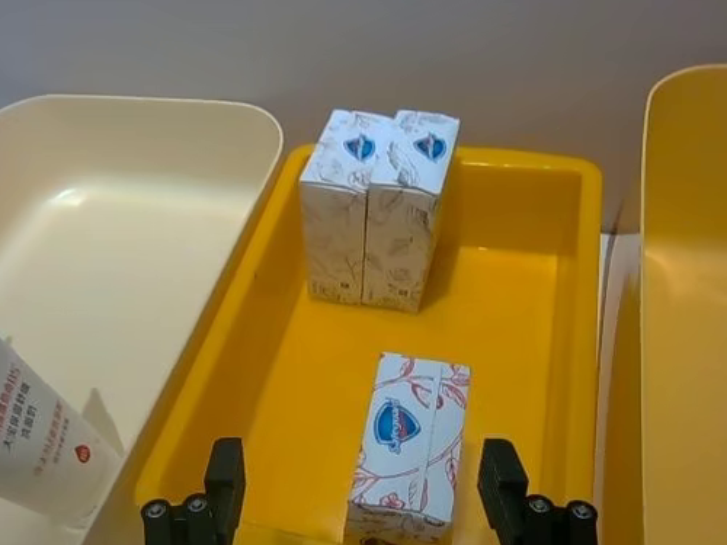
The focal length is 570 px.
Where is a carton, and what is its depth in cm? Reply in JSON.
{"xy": [407, 176], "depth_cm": 27.4}
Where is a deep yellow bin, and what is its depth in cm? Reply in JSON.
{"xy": [278, 378], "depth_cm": 34.2}
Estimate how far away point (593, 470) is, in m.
0.221
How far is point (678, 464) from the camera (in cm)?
28.5
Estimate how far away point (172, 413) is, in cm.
25.9
